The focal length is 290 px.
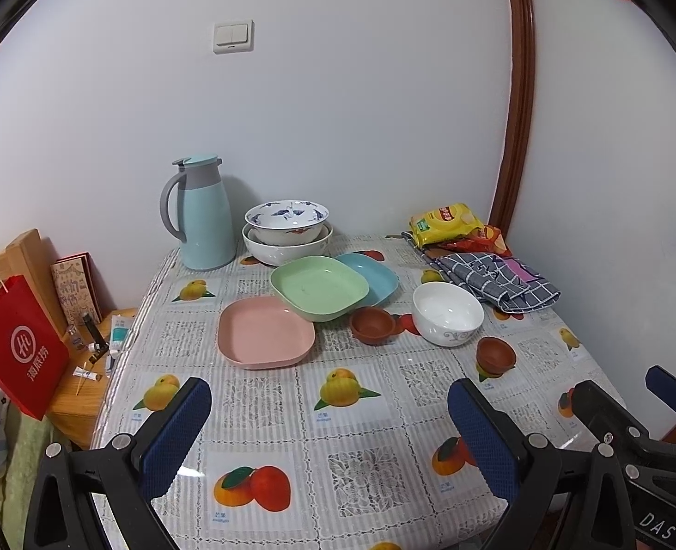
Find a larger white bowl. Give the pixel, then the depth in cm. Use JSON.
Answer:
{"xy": [284, 251], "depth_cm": 52.5}

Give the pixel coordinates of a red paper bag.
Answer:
(16,348)

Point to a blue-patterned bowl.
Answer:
[286, 221]

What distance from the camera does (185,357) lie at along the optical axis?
0.36m

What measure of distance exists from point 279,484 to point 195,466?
0.10m

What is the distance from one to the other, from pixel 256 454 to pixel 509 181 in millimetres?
943

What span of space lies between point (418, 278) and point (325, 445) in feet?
1.32

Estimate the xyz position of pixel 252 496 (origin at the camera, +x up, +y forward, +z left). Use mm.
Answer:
(-222, 214, 86)

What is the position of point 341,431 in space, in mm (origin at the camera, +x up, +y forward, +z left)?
(-180, 293, -5)

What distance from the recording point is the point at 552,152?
57.6 centimetres

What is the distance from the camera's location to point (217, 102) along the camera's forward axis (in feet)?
1.70

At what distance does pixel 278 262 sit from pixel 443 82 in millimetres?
638

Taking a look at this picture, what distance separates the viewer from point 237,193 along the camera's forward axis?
2.091 ft

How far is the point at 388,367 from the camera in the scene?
0.38m

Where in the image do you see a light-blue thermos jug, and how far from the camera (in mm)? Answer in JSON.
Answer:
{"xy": [203, 214], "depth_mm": 510}

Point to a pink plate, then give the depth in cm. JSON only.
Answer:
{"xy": [265, 332], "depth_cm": 41.8}

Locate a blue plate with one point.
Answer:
(371, 274)

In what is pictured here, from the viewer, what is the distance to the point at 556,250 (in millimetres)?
622

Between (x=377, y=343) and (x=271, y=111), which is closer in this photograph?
(x=377, y=343)

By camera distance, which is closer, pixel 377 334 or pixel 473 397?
pixel 473 397

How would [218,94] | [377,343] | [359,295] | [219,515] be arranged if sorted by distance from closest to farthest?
[219,515] → [377,343] → [359,295] → [218,94]

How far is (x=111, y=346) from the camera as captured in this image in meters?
0.50

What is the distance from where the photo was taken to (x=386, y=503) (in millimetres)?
220
